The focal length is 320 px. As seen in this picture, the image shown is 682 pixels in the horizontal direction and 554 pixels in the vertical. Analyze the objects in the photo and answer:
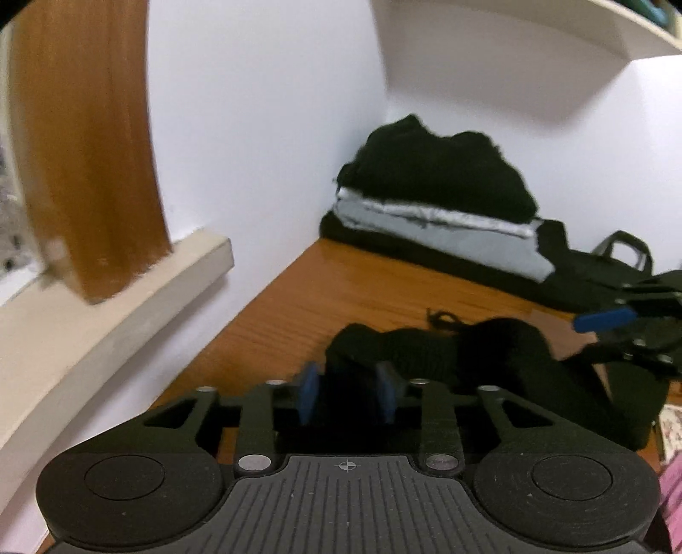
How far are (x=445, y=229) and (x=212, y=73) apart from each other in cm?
36.9

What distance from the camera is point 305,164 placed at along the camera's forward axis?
0.394 meters

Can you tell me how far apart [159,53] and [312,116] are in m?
0.243

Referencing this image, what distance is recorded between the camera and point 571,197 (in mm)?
586

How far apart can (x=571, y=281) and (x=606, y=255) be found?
1.085 feet

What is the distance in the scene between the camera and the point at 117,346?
0.160 m

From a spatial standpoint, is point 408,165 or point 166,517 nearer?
point 166,517

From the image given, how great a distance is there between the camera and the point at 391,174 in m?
0.463

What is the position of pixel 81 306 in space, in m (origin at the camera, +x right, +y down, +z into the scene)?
(-0.182, 0.009, 0.163)

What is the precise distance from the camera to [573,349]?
319 millimetres

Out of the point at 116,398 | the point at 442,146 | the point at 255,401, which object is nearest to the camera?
the point at 255,401

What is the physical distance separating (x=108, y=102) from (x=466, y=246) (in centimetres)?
43.8

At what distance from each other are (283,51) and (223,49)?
0.306 ft

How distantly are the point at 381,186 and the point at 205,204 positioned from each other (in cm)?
29.4

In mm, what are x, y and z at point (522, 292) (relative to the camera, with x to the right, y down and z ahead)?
(236, -1, 394)

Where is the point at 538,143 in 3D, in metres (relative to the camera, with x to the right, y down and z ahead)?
(0.411, -0.324, 0.553)

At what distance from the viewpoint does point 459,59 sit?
20.11 inches

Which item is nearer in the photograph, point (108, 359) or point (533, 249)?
point (108, 359)

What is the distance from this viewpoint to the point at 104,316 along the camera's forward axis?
15.9cm

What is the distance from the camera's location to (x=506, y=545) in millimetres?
36

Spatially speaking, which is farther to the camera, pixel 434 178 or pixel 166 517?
pixel 434 178

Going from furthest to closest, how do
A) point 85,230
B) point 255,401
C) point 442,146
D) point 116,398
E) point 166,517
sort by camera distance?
point 442,146, point 116,398, point 85,230, point 255,401, point 166,517

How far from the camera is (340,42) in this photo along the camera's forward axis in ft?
1.194
